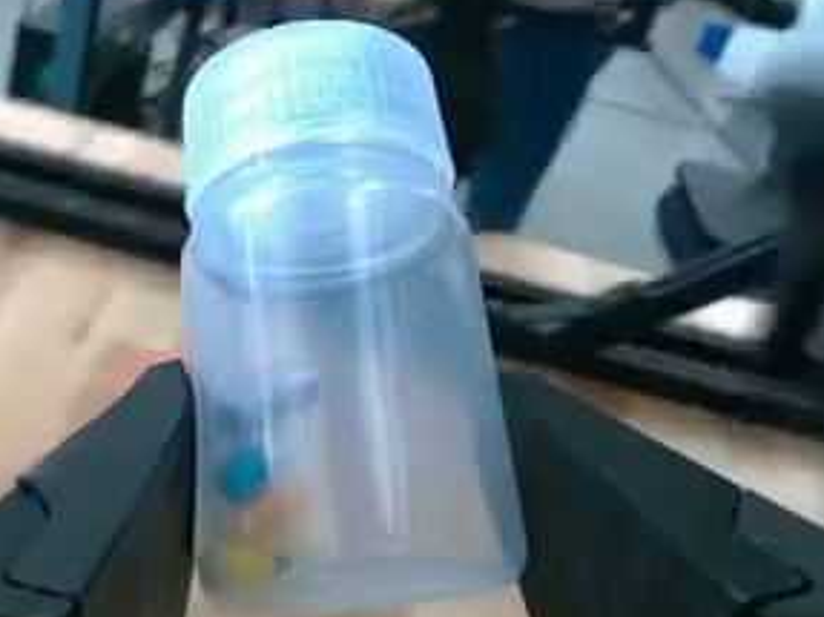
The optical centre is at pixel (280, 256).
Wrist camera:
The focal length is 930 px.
Estimate the camera-relative 3D coordinates of the bottle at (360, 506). Units: inches. Axes: x right, y down, z forward.
Answer:
[0.3, 1.0, 3.7]
